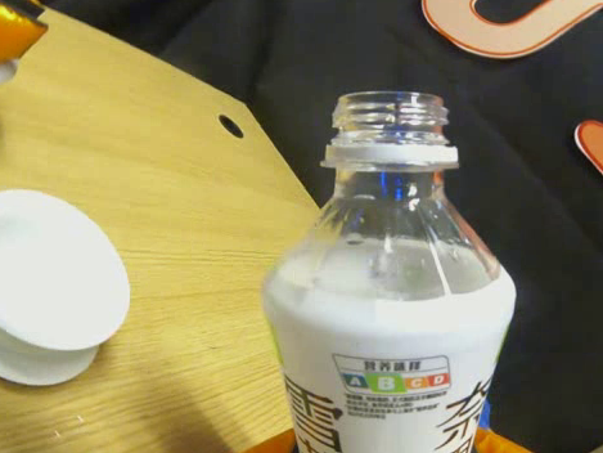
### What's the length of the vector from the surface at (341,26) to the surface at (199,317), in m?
0.577

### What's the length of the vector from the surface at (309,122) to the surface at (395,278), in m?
0.633

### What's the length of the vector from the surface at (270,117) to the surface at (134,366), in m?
0.585

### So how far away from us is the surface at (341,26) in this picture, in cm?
62.8

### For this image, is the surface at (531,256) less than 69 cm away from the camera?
yes

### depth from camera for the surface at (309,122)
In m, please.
0.668

